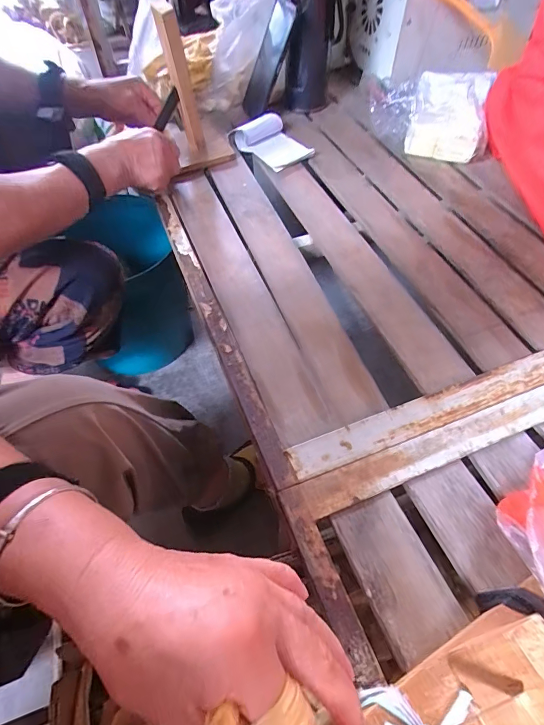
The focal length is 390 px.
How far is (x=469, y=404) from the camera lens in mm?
386

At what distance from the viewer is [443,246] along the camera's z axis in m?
0.522

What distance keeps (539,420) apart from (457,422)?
7.8 centimetres

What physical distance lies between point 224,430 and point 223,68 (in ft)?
2.201

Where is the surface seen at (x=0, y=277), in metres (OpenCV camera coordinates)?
(-0.326, -0.102, 0.471)

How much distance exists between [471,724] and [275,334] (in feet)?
1.112

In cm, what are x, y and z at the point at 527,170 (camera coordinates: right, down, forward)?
(36.7, -27.6, 56.3)

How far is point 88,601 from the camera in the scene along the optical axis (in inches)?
6.82

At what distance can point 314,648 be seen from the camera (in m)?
0.189

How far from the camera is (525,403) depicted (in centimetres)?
38.7

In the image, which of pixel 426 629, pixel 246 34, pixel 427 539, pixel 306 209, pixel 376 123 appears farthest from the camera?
pixel 246 34

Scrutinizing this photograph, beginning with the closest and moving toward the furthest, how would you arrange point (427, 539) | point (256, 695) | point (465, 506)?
point (256, 695)
point (465, 506)
point (427, 539)

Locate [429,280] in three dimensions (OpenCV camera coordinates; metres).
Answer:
(0.196, -0.102, 0.487)

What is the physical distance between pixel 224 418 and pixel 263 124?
52.4 centimetres

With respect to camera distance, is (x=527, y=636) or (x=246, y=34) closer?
(x=527, y=636)

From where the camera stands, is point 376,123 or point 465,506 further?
point 376,123

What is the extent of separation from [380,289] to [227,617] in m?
0.386

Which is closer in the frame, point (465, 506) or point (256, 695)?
point (256, 695)

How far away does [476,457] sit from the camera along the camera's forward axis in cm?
35.3

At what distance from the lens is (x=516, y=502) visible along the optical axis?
11.95 inches

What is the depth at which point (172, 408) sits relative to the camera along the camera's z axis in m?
0.468

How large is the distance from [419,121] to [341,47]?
35.4 centimetres

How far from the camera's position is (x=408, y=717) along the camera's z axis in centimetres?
23.1
